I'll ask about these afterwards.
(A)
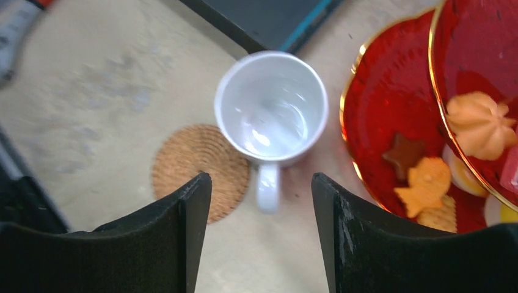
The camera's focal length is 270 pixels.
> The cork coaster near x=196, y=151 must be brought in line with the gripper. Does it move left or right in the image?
Right.
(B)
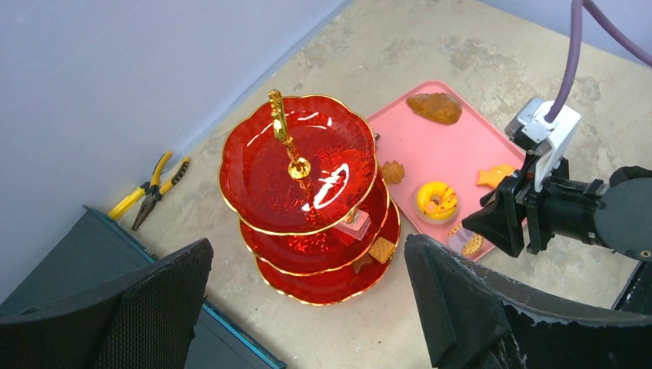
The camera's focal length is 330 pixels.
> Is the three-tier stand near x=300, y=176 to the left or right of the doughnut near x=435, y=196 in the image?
Left.
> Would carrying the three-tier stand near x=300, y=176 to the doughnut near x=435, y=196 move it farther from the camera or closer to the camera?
Farther.
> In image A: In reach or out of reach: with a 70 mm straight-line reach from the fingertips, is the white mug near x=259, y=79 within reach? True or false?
False.
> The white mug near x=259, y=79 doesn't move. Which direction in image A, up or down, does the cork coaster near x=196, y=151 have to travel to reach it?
Up.
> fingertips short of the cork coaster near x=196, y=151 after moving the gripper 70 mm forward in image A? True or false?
True.
